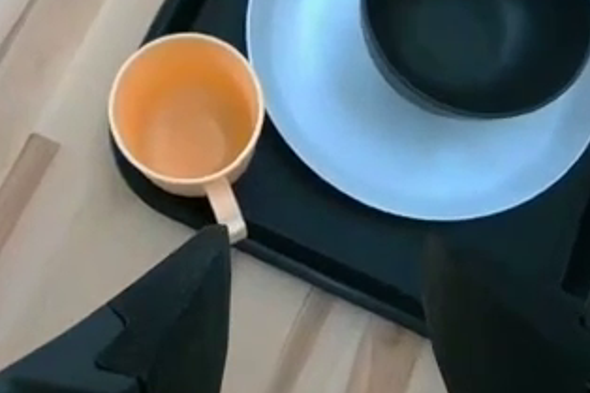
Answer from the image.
If a pan meant to centre the cup went the right way but far too far, which edge of the view would the cup drift toward, left or right?
[A] right
[B] left
[A] right
Which side should I shove the cup from, left or right, so it slides out of the frame across the closer side edge?
[A] right
[B] left
[A] right
